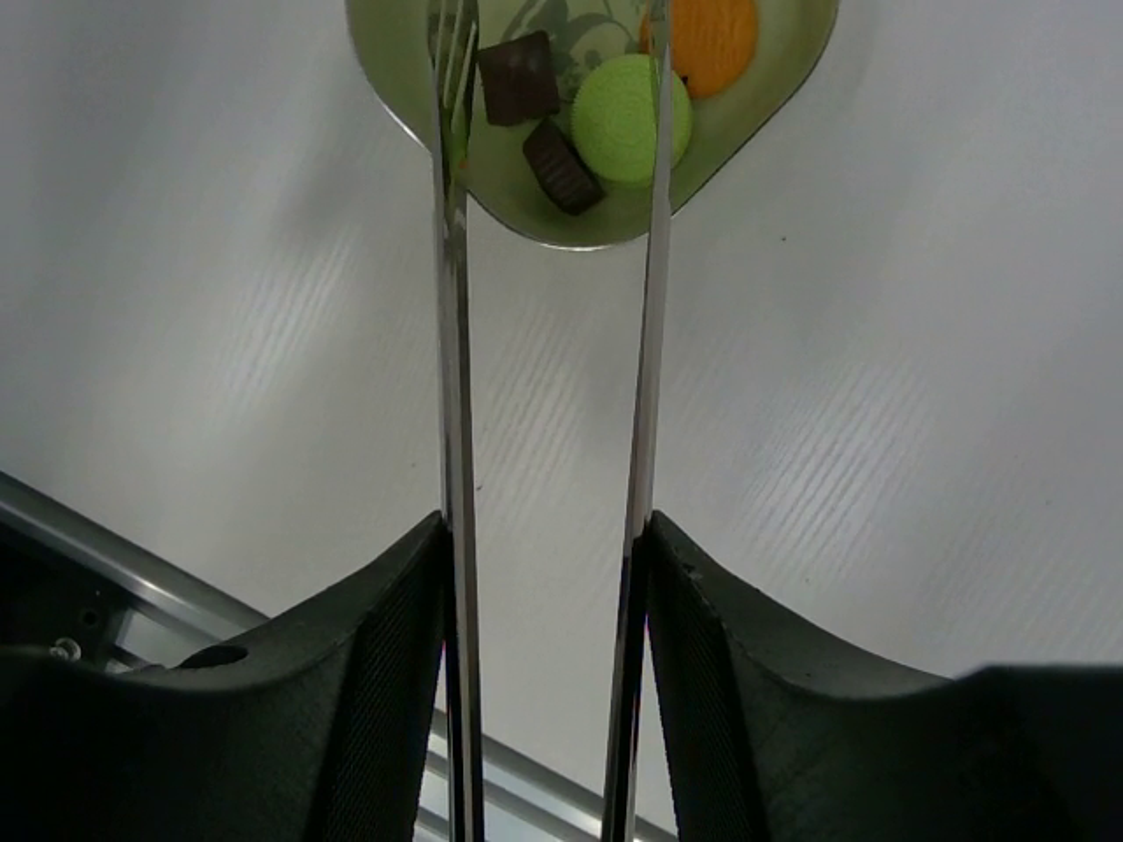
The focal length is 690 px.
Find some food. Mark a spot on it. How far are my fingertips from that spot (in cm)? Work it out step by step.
Where the fingertips would meet: pixel (544, 520), depth ≈ 14.9 cm
Food: pixel (516, 69), depth ≈ 23.7 cm
Forward = object depth - fingertip depth = 23.7 - 14.9 = 8.8 cm
Right of the fingertips ≈ -1.2 cm
Down from the fingertips ≈ -14.4 cm
Total distance = √(forward² + right² + down²) = √(8.8² + (-1.2)² + (-14.4)²) = 16.9 cm
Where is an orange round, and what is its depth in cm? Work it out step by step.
Pixel: (715, 30)
Opposite edges: (672, 49), (755, 49)
Apparent size = 755 - 672 = 83 px
Actual size ≈ 2.8 cm
Depth = focal length · actual size / apparent size = 690 · 2.8 / 83 = 23.3 cm
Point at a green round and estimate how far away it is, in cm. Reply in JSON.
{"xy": [615, 106], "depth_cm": 23.9}
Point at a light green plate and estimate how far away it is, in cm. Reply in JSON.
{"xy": [590, 30], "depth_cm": 24.7}
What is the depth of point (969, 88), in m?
0.24
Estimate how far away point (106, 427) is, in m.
0.30
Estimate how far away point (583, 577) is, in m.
0.29
